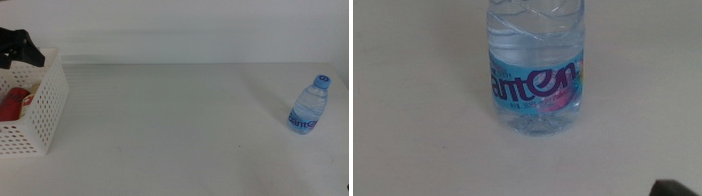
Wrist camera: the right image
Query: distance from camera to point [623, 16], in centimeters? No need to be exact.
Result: It's roughly 52 cm from the lens.
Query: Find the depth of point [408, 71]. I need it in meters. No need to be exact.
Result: I'd estimate 0.45 m.
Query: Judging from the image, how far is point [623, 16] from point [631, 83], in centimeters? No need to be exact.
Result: Around 12 cm.
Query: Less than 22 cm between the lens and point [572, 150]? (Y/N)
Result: N
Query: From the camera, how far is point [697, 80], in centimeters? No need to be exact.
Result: 43 cm or so.
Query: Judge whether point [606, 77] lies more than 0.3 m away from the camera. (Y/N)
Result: Y
